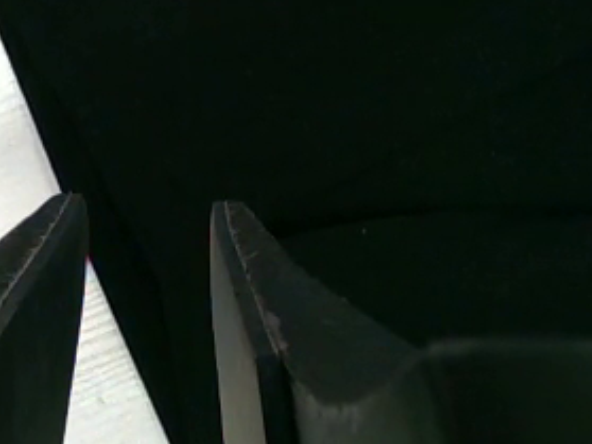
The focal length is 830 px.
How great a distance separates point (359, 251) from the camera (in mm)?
314

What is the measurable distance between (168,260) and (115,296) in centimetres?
2.3

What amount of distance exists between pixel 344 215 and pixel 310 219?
0.042ft

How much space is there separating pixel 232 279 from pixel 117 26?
0.19 metres

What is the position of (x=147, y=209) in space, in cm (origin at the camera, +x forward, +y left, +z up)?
(29.4, 5.3, 0.5)

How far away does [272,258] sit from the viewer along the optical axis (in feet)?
0.38

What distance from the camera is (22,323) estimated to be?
0.09 m

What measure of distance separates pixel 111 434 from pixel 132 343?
0.122ft

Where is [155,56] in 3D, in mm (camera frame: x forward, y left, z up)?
(282, 49, 57)

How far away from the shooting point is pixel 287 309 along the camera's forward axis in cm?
9.5

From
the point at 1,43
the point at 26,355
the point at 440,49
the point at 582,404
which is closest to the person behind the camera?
the point at 582,404

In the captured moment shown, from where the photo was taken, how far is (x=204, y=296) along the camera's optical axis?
1.002 feet

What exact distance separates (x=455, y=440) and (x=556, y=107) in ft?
0.99

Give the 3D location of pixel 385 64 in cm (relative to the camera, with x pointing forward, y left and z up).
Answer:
(29.9, -3.1, 5.6)

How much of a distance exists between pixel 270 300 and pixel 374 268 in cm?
22.1

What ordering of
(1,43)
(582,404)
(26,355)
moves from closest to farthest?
1. (582,404)
2. (26,355)
3. (1,43)

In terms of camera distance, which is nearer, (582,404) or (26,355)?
(582,404)

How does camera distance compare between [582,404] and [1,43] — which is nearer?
[582,404]

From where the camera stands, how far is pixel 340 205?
12.14 inches

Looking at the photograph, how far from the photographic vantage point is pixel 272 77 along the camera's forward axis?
0.957 feet

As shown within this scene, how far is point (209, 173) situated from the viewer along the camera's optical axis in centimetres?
29.5

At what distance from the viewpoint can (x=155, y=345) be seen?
30.7 centimetres
